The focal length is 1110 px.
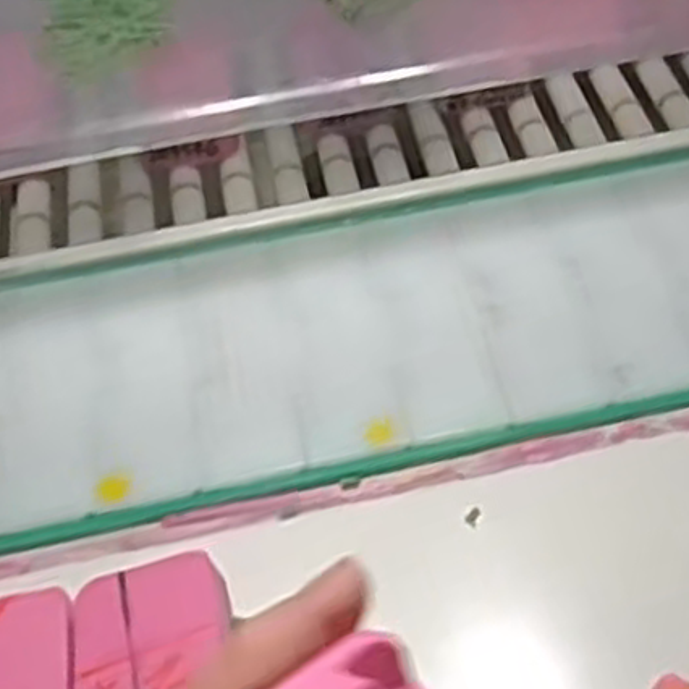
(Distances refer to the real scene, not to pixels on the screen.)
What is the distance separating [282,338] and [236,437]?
0.04m

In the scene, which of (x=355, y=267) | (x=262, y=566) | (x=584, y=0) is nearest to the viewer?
(x=262, y=566)

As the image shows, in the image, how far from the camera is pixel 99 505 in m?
0.40

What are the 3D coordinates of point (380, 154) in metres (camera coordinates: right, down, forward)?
(0.017, -0.089, 0.512)

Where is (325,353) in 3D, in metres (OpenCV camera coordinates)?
(-0.007, 0.003, 0.431)

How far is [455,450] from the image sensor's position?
405 millimetres

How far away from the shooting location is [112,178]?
1.693ft

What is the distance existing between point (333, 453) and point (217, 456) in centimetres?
4.3

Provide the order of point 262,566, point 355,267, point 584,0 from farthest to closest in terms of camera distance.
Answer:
point 584,0, point 355,267, point 262,566

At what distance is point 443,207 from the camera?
0.47m

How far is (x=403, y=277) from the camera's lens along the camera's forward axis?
45.0 cm

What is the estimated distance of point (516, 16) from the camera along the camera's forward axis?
0.52m

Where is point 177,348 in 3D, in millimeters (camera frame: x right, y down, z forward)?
(-65, 1, 439)

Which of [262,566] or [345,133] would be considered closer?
[262,566]

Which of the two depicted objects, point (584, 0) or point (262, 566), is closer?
point (262, 566)

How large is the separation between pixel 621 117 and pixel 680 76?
4.0 cm

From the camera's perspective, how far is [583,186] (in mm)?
472

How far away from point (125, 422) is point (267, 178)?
0.14m

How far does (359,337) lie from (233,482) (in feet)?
0.24

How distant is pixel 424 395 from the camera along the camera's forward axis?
41.7 centimetres

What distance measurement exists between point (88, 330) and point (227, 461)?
3.28 inches

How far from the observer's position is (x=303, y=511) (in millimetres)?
405

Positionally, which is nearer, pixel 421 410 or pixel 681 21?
pixel 421 410
